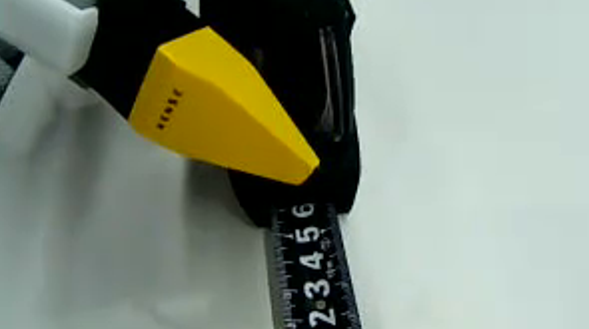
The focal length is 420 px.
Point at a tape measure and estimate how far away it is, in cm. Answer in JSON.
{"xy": [310, 280], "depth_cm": 12.4}
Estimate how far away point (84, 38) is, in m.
0.085
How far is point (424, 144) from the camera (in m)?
0.177
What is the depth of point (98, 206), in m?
0.166
